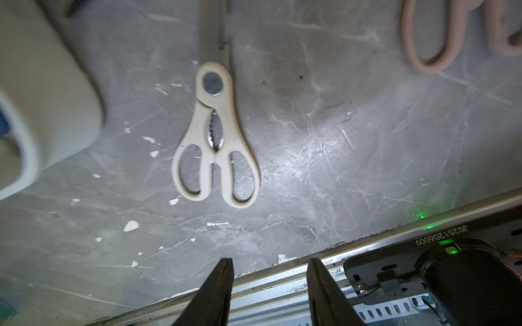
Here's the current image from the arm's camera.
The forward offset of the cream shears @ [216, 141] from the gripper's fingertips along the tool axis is 103 millimetres.
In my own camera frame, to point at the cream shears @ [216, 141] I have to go up.
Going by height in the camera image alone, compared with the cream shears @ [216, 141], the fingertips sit lower.
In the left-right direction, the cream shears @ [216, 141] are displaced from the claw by 48 millimetres to the left.
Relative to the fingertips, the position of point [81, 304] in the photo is lower.
